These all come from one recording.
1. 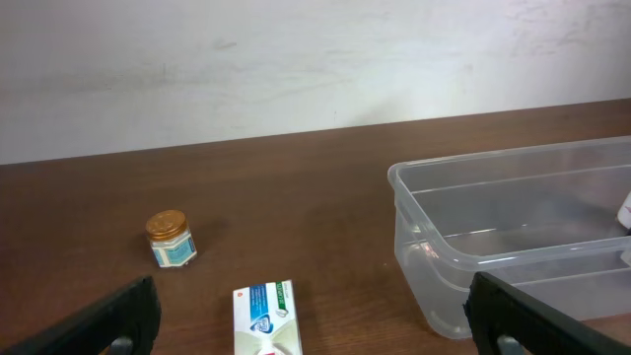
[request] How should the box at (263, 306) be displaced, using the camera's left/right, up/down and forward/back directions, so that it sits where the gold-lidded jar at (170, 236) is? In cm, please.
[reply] Left by 10.0 centimetres; up by 4.6 centimetres; forward by 5.4 centimetres
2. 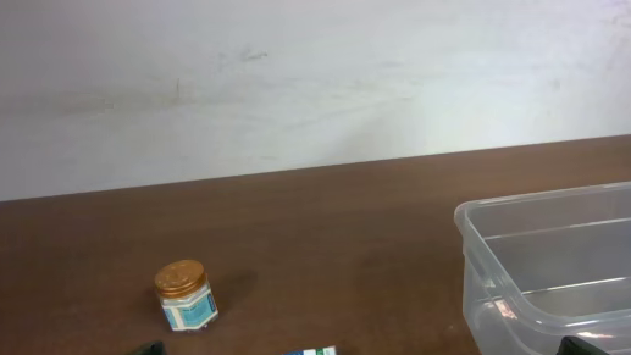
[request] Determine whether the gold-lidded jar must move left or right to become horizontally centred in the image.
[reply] Right
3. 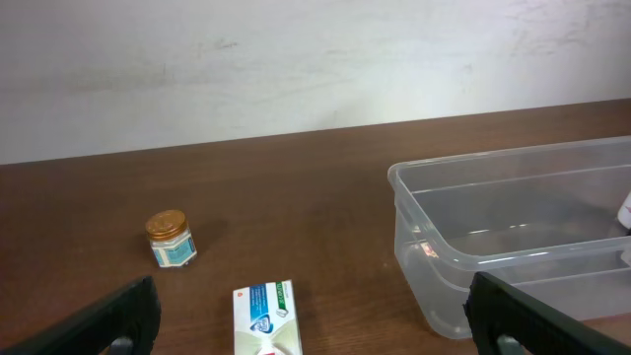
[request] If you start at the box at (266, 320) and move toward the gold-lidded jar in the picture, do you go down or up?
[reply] Up
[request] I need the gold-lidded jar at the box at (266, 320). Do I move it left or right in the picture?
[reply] Right
